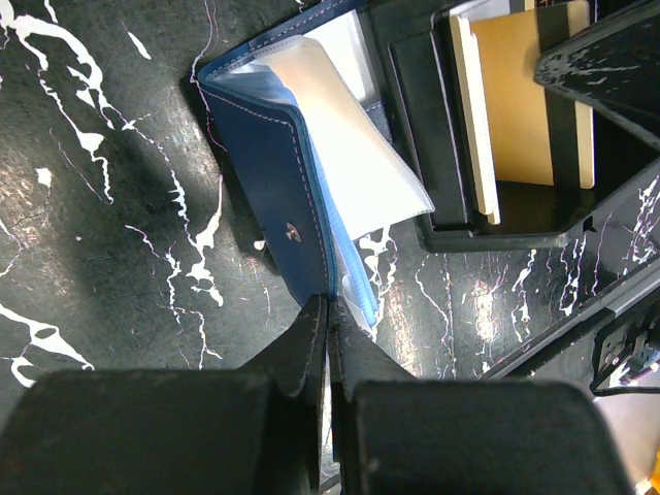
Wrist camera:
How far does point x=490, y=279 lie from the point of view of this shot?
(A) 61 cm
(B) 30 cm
(B) 30 cm
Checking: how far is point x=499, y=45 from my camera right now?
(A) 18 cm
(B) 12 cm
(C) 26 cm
(A) 18 cm
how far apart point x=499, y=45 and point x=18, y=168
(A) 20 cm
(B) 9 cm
(A) 20 cm
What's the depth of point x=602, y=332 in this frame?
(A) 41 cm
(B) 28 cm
(A) 41 cm
